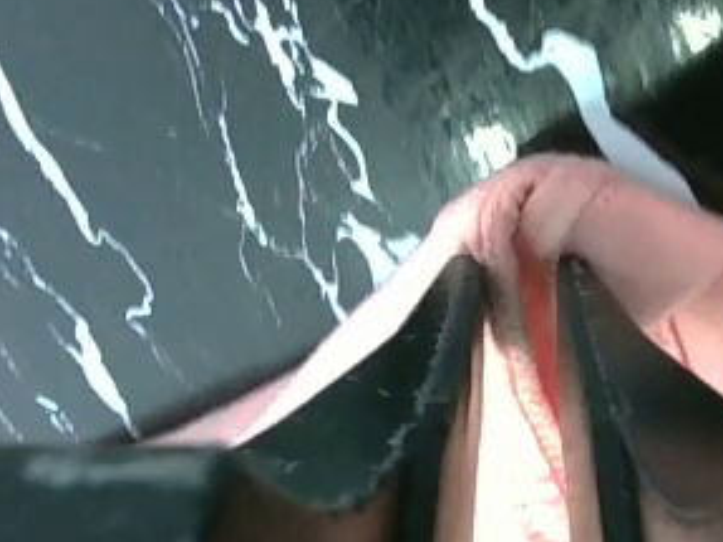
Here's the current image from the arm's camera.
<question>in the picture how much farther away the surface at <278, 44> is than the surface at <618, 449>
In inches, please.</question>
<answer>approx. 3.6 inches</answer>
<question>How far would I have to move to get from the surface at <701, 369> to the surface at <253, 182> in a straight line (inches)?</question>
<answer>approx. 3.7 inches</answer>
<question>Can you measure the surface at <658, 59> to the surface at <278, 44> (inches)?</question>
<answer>approx. 2.8 inches</answer>
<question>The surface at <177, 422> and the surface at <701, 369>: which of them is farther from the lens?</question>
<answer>the surface at <177, 422></answer>
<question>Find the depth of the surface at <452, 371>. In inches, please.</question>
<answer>approx. 4.0 inches</answer>
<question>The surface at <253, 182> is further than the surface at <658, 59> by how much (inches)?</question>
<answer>approx. 2.7 inches</answer>
